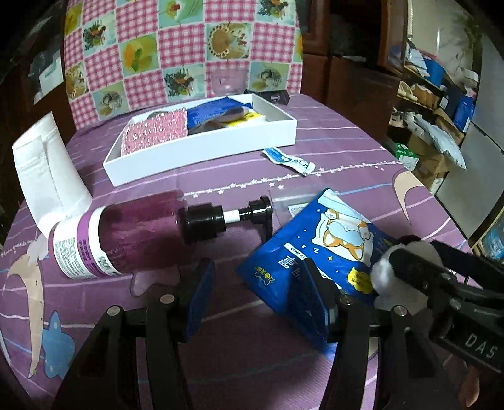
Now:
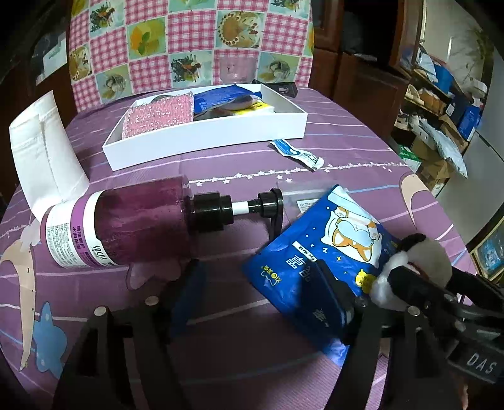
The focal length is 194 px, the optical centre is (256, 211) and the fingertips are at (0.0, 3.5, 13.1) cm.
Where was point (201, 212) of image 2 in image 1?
[195, 222]
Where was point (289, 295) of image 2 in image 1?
[283, 295]
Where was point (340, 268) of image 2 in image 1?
[332, 268]
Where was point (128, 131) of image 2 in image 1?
[126, 148]
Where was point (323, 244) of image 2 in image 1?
[314, 245]
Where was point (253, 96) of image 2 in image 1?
[244, 107]
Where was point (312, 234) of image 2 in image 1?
[303, 235]
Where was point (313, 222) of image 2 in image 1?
[304, 225]
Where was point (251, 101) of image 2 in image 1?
[242, 112]
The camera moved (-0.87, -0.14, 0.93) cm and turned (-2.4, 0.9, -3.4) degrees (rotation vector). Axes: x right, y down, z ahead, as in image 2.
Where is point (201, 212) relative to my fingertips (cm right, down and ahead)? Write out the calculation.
Match in image 1: (195, 222)
Lens distortion: small
Corrected for the turn = (195, 222) rotated by (2.4, -0.9, 3.4) degrees = (191, 210)
Disparity in x = 191 - 201 = -10 px
Pixels from centre = 191 - 256 = -65 px
Depth = (focal length * move right - pixels from centre * move ahead) / disparity = (194 * (-0.87) - (-65) * 0.93) / (-10) = (-168.78 - (-60.45)) / (-10) = -108.33 / (-10) = 10.8 cm
Right of the camera = (x - centre x) * depth / focal length = (201 - 256) * 10.8 / 194 = -3.1 cm
Down from the camera = (y - centre y) * depth / focal length = (212 - 211) * 10.8 / 194 = 0.1 cm
From the fingertips = (right, down, depth) - fingertips = (-3.1, 0.1, 10.8) - (0.0, 3.5, 13.1) = (-3.1, -3.4, -2.3) cm
Between the fingers? no
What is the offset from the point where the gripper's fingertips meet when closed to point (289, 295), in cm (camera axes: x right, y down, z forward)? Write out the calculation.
Match in image 1: (283, 295)
Lens distortion: too large to triangulate
Depth by eye: about 11.4 cm
Right of the camera: about 2.2 cm
Down from the camera: about 5.4 cm
From the fingertips = (right, down, depth) - fingertips = (2.2, 5.4, 11.4) - (0.0, 3.5, 13.1) = (2.2, 1.9, -1.7) cm
Between the fingers? maybe
